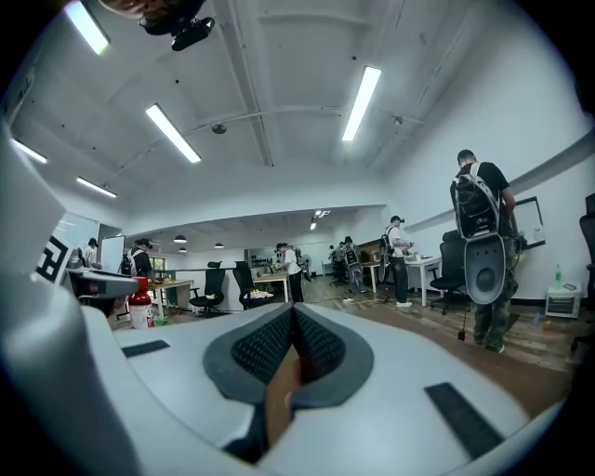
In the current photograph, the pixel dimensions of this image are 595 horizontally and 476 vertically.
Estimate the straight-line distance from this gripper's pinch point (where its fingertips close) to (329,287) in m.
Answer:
5.10

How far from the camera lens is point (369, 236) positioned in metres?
4.40

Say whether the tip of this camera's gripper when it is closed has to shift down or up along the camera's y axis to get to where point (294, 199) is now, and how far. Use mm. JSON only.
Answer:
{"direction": "up", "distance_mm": 842}

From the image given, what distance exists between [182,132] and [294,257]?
3553 mm

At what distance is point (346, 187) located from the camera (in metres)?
3.11

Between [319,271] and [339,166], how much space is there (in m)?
3.62

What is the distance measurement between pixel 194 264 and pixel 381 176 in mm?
7252

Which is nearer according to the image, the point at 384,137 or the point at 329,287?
the point at 384,137

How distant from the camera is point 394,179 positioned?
2745mm

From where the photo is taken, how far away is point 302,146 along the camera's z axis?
2816mm

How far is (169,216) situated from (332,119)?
179.20 inches

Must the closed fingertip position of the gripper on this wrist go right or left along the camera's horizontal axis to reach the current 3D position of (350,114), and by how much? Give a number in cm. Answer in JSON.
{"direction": "right", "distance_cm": 75.4}

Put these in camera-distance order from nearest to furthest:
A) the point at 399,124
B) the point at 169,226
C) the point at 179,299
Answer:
the point at 399,124, the point at 179,299, the point at 169,226

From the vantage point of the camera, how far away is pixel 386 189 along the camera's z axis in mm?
3069

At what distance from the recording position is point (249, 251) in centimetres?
525.5

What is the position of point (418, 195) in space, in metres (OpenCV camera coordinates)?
(2.406, -0.760, 2.168)

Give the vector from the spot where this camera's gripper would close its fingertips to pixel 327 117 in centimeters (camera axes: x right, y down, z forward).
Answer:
(58.9, -217.2, 196.7)

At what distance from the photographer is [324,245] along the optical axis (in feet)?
17.27

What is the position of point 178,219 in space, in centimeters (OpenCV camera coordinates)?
(-309.7, -38.7, 305.6)

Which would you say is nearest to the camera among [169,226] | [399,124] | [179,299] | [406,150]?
[399,124]

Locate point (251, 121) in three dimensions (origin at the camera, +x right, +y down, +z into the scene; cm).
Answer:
(-76.2, -196.2, 198.1)

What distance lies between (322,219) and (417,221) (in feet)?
11.46

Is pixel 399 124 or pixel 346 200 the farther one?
pixel 346 200

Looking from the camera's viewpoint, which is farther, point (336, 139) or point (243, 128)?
point (336, 139)

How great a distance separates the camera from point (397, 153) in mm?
2443

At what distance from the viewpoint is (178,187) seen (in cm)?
319.5

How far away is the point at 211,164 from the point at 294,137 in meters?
2.19
